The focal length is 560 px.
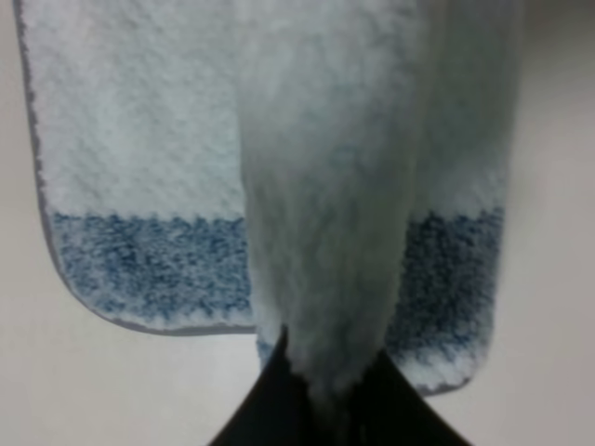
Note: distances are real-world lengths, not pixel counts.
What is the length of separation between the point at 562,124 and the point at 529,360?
0.09 meters

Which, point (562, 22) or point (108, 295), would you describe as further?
point (108, 295)

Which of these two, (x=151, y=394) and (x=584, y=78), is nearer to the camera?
(x=584, y=78)

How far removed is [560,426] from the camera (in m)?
0.23

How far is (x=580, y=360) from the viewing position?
0.721ft

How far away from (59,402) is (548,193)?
227 millimetres

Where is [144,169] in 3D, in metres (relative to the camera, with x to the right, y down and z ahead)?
(-0.057, -0.019, 0.213)

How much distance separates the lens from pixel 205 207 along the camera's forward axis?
0.707 ft

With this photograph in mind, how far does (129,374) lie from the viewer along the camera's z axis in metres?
0.25

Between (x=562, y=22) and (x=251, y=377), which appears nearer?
(x=562, y=22)

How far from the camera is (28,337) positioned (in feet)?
0.83

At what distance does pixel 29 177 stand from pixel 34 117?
0.090 ft

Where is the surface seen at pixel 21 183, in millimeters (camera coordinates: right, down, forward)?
(-112, -15, 233)

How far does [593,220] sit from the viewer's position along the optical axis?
206mm

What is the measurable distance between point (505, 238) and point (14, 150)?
19.5cm

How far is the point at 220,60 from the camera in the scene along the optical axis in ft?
0.64

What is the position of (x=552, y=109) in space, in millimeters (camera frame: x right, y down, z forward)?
(89, -39, 199)

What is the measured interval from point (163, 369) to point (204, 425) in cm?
3.1

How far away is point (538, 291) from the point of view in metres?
0.22

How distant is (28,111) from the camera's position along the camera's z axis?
0.22m
